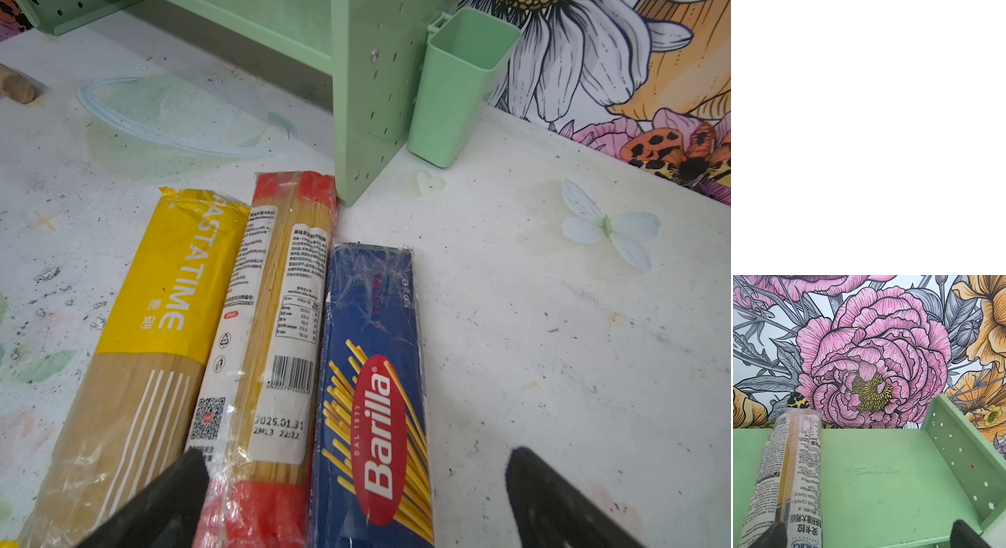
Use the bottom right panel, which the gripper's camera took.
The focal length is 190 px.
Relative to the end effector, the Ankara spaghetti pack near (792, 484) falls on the left.
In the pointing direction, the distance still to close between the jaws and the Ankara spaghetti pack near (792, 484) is 10.1 cm.
